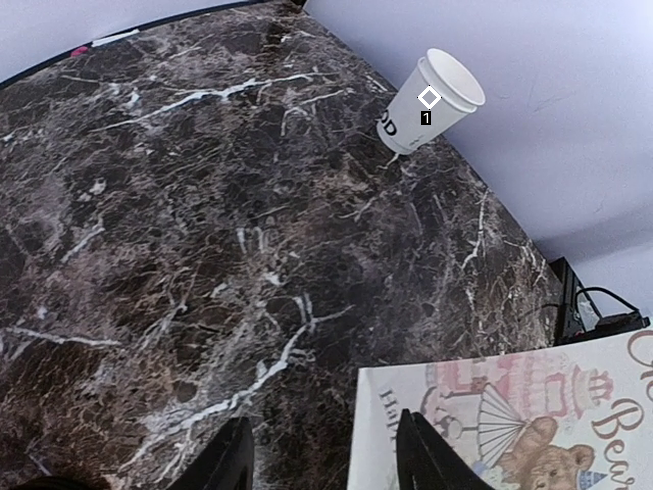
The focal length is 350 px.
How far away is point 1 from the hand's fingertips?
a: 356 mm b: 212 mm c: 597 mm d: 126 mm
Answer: a: 356 mm
